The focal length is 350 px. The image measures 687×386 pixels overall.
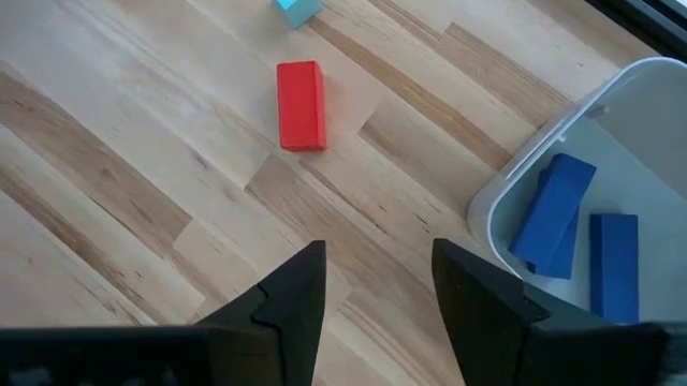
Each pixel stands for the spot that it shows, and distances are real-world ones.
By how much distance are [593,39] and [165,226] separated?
1.212ft

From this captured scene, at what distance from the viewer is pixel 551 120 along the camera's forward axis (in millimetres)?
265

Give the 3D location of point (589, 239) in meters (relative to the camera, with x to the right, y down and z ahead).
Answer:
(0.180, 0.034, 0.259)

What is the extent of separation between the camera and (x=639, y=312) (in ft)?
0.82

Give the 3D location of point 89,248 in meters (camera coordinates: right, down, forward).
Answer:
(-0.221, 0.046, 0.290)

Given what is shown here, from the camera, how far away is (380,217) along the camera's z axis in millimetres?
274

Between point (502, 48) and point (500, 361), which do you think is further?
point (502, 48)

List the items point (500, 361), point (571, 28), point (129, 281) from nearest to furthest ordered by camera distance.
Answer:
1. point (500, 361)
2. point (571, 28)
3. point (129, 281)

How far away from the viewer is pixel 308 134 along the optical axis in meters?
0.25

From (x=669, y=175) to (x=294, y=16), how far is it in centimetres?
29.9

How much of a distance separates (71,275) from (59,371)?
33.1cm

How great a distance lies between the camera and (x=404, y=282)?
0.27 metres

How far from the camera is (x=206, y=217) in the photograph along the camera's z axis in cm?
28.4

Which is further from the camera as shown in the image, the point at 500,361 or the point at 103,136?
the point at 103,136

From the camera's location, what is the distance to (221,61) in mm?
284

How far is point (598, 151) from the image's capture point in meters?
0.26

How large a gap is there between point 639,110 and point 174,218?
1.135ft
